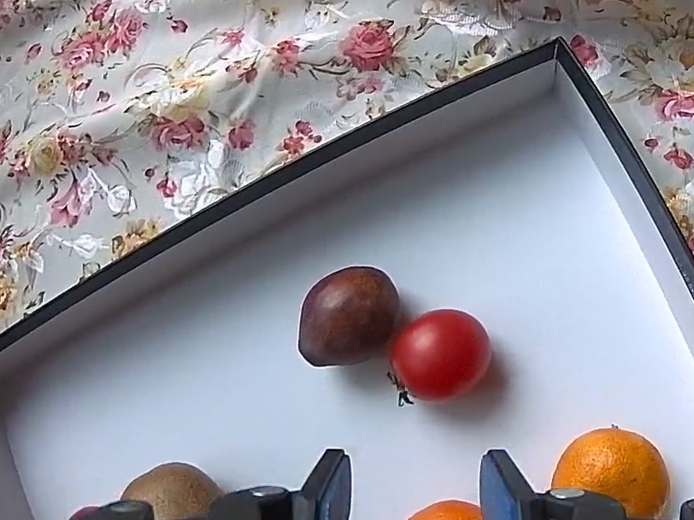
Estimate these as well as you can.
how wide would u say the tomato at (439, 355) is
The true width of the tomato at (439, 355) is 3.5 cm.
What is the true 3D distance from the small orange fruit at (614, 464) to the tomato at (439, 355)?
In the real scene, the small orange fruit at (614, 464) and the tomato at (439, 355) are separated by 7.1 cm, point to point.
